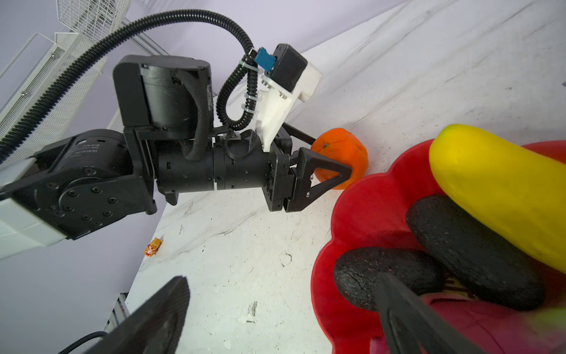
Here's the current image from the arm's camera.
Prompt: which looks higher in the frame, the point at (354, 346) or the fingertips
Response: the fingertips

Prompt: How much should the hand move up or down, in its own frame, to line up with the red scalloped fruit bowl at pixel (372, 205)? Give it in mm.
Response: down by 45

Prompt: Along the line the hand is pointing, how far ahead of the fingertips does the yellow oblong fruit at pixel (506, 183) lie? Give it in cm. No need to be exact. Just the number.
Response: 5

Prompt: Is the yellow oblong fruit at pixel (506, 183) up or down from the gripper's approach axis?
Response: up

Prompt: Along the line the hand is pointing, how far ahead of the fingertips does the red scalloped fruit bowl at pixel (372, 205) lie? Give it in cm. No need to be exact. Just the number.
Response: 12

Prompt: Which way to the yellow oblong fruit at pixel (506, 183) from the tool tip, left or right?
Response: right

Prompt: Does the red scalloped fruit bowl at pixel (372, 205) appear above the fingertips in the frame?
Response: yes

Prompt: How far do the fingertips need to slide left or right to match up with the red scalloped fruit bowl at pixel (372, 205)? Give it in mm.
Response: right by 107

